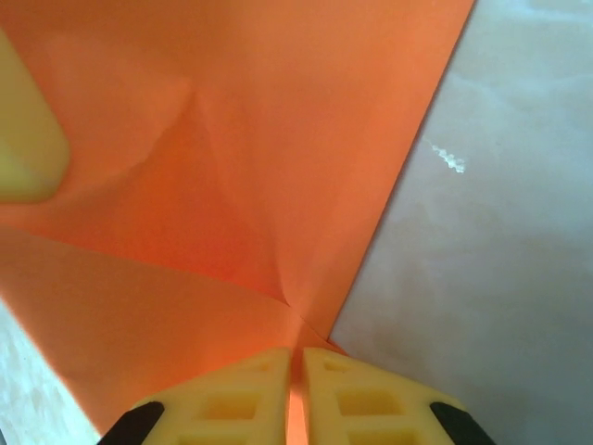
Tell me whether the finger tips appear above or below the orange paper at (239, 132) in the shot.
Below.
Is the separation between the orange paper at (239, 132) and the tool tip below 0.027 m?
No.
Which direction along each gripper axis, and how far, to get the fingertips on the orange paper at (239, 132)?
Left by 0.016 m; up by 0.053 m; forward by 0.030 m.
